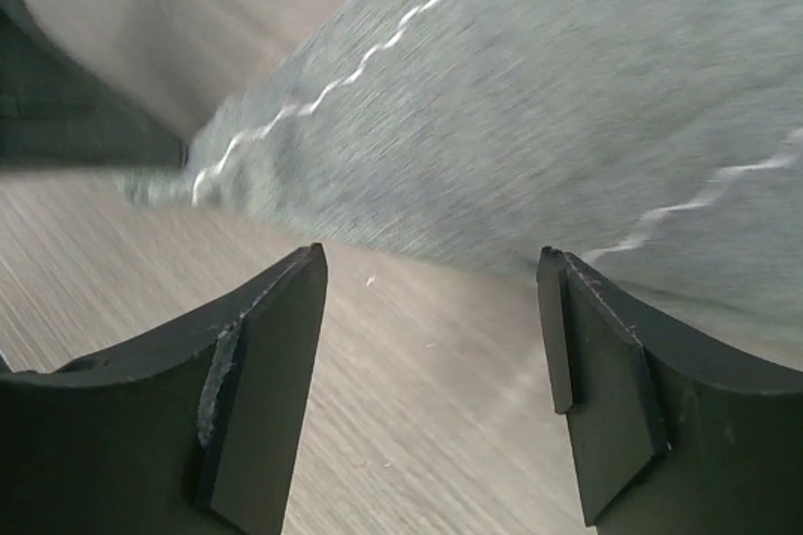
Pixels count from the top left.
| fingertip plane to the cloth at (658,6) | 9 centimetres. |
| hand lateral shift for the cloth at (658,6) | Right 8 centimetres. |
